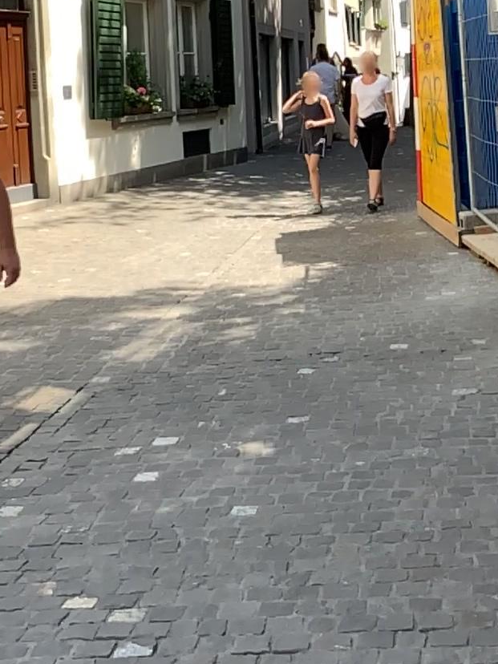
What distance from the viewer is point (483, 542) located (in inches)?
160

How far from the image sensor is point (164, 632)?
3648mm

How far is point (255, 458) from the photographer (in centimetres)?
507

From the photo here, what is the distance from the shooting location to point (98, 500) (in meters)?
4.75

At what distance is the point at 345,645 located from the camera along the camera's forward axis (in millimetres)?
3473
